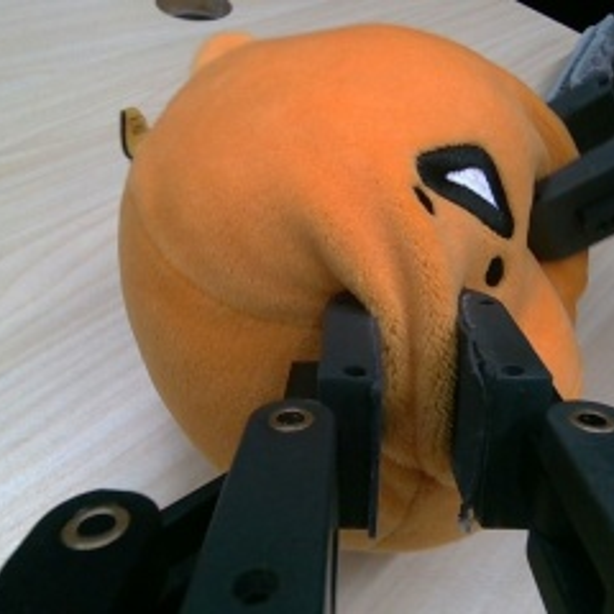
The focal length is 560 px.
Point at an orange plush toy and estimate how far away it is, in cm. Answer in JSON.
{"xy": [346, 152], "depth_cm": 11.0}
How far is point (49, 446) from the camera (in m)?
0.17
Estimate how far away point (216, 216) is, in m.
0.11
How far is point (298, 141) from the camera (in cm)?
11.1
